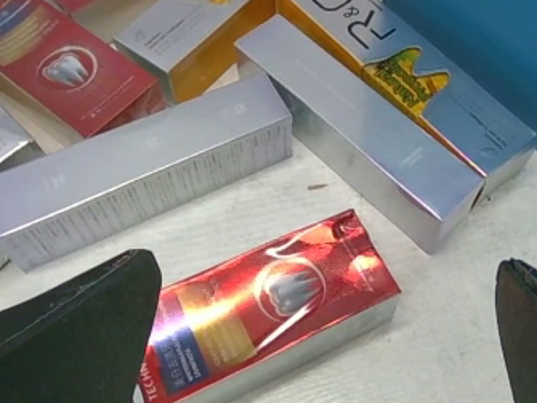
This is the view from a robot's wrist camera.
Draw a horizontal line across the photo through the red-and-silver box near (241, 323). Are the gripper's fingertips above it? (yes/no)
Yes
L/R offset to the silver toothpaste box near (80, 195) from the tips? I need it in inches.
5.3 in to the left
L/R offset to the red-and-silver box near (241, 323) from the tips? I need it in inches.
1.8 in to the left
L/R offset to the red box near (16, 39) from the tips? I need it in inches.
7.8 in to the left
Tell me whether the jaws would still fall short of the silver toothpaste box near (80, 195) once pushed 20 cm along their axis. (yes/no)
No
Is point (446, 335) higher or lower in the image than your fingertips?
Lower
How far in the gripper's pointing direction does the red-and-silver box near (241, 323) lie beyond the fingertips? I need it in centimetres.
6.2 cm
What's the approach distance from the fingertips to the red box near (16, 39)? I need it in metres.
0.229 m
